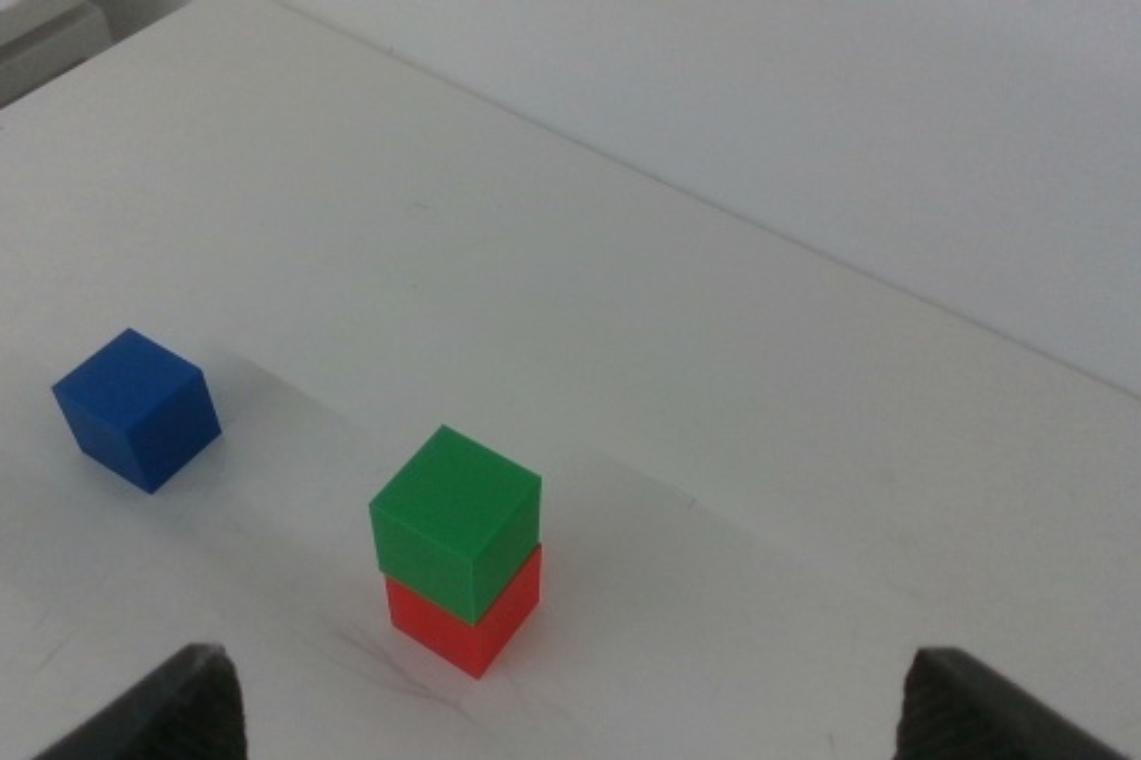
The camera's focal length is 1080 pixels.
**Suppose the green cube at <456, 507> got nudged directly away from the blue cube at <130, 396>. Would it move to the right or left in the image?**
Right.

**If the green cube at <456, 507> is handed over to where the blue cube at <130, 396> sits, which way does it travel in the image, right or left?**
Left.

